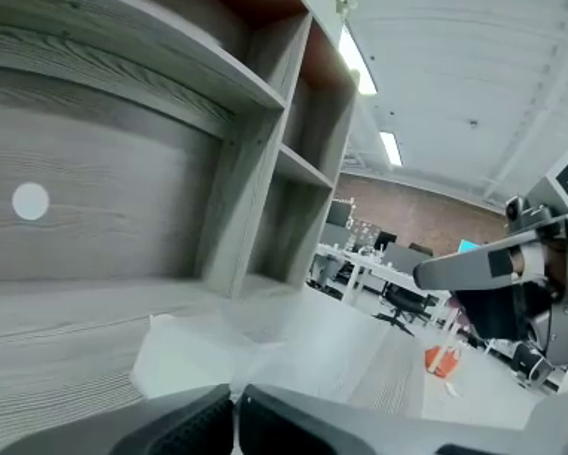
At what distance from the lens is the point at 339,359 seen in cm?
28.6

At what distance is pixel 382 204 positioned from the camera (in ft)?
16.984

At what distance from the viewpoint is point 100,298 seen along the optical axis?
0.219 meters

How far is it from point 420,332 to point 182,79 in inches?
178.23

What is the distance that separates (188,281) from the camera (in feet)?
1.252

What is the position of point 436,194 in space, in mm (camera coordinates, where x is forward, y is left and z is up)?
(4670, -3261, 814)

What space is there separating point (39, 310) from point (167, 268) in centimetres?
23.9

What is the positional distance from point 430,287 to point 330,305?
1.237 ft

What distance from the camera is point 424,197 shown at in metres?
4.778

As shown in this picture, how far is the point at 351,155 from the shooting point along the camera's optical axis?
15.932 ft

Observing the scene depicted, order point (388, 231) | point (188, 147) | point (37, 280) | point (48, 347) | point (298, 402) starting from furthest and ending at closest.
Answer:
point (388, 231) → point (188, 147) → point (37, 280) → point (48, 347) → point (298, 402)

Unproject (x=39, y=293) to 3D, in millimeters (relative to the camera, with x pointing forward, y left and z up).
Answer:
(167, 297, -66)

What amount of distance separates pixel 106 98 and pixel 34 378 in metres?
0.342

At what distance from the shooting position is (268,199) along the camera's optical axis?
1.913 feet

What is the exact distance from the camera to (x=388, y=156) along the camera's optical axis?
13.619 feet

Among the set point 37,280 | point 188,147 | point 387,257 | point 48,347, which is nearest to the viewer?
point 48,347

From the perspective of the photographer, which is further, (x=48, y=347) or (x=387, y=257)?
(x=387, y=257)

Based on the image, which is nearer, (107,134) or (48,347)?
(48,347)

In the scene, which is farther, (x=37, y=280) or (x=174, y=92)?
(x=174, y=92)

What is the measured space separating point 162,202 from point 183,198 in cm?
4.2

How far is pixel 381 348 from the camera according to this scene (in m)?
0.369

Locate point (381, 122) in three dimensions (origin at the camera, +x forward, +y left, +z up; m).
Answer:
(3.620, -1.591, 1.712)

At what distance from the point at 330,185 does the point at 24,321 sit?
0.601 m
